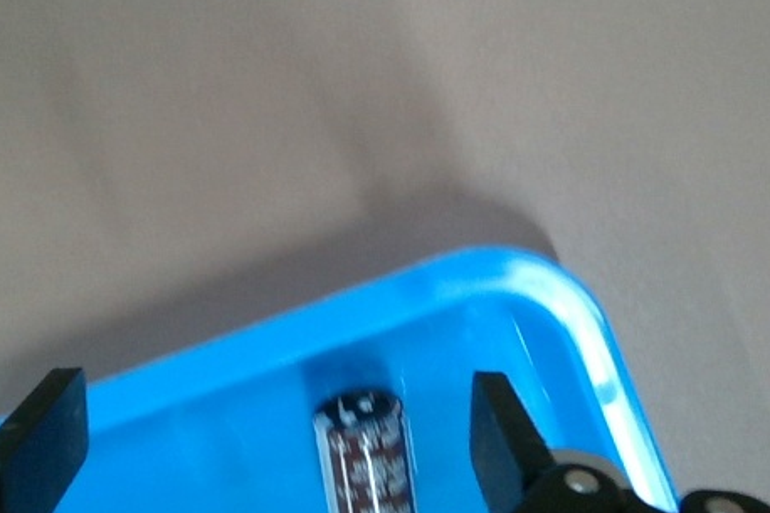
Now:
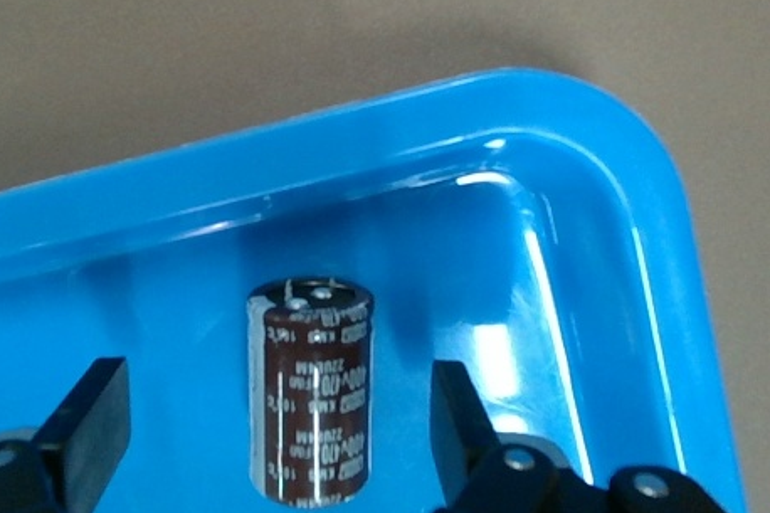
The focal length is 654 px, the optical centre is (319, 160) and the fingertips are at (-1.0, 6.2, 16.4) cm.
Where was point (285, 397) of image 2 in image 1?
[350, 488]
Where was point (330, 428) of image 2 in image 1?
[384, 506]
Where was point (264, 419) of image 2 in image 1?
[338, 505]
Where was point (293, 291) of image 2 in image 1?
[344, 406]
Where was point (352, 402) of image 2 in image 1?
[397, 487]
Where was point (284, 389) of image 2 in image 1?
[349, 483]
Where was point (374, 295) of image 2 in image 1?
[402, 403]
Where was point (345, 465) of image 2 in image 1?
out of view
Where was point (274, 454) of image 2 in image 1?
out of view
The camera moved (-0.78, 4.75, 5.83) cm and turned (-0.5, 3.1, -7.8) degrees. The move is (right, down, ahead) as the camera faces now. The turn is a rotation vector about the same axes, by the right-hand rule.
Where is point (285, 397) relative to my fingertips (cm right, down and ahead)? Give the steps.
Same point in image 1: (350, 488)
Lens distortion: small
With the camera's turn undone = (350, 488) rotated by (0.5, -3.1, 7.8) degrees = (270, 480)
Parallax in y = 480 - 397 = 83 px
Pixels from centre = 480 - 160 = 320 px
Depth = (focal length * move down - pixels from centre * move ahead) / parallax = (654 * 4.75 - 320 * 5.83) / 83 = (3106.5 - 1865.6) / 83 = 1240.9 / 83 = 15.0 cm
Right of the camera = (x - centre x) * depth / focal length = (285 - 319) * 15.0 / 654 = -0.8 cm
Down from the camera = (y - centre y) * depth / focal length = (397 - 160) * 15.0 / 654 = 5.4 cm
Offset = (right, down, depth) - fingertips = (-0.8, 5.4, 15.0) - (-1.0, 6.2, 16.4) = (0.2, -0.8, -1.4) cm
Would the fingertips close on that exact spot? yes
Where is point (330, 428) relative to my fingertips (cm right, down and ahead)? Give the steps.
Same point in image 1: (384, 506)
Lens distortion: small
With the camera's turn undone = (384, 506) rotated by (0.5, -3.1, 7.8) degrees = (302, 501)
Parallax in y = 501 - 428 = 73 px
Pixels from centre = 501 - 160 = 341 px
Depth = (focal length * move down - pixels from centre * move ahead) / parallax = (654 * 4.75 - 341 * 5.83) / 73 = (3106.5 - 1988.03) / 73 = 1118.47 / 73 = 15.3 cm
Right of the camera = (x - centre x) * depth / focal length = (330 - 319) * 15.3 / 654 = 0.3 cm
Down from the camera = (y - centre y) * depth / focal length = (428 - 160) * 15.3 / 654 = 6.3 cm
Offset = (right, down, depth) - fingertips = (0.3, 6.3, 15.3) - (-1.0, 6.2, 16.4) = (1.3, 0.1, -1.1) cm
Would the fingertips close on that exact spot? yes
